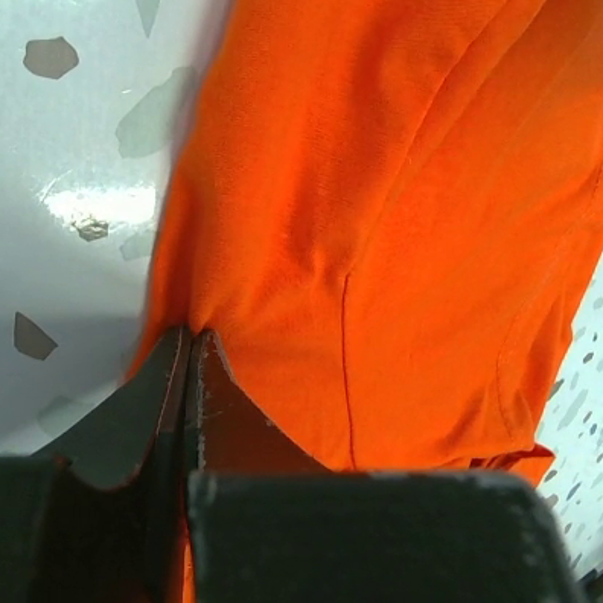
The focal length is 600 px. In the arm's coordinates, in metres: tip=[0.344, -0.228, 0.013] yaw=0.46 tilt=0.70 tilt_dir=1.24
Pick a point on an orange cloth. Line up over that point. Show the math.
Orange cloth: pixel (456, 61)
Spot straight below the gripper: (181, 330)
Error right in the picture ≈ 0.071 m
Error up in the picture ≈ 0.066 m
Picture right, in the arm's axes = (cos(yaw), sin(yaw)) = (cos(0.46), sin(0.46)) = (0.896, 0.444)
Picture up, in the arm's axes = (-sin(yaw), cos(yaw)) = (-0.444, 0.896)
Move = error right * picture right + error up * picture up = 0.071 * (0.896, 0.444) + 0.066 * (-0.444, 0.896) = (0.034, 0.091) m
New position = tip + move = (0.344, -0.228) + (0.034, 0.091) = (0.378, -0.137) m
Distance to move = sqrt(0.034^2 + 0.091^2) = 0.097 m
Lined up before moving (within 0.02 m)? 0.097 >= 0.02, so no
